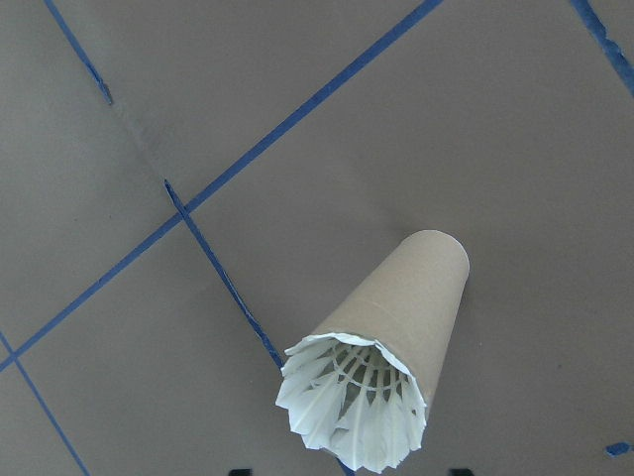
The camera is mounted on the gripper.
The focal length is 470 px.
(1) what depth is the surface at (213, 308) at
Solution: Around 519 mm.
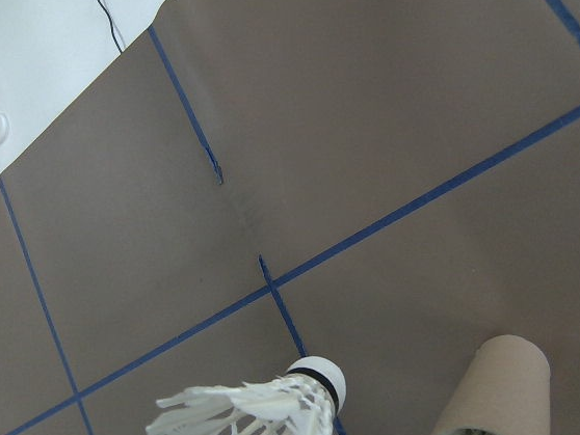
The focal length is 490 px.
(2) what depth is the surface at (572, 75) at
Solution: Around 430 mm.
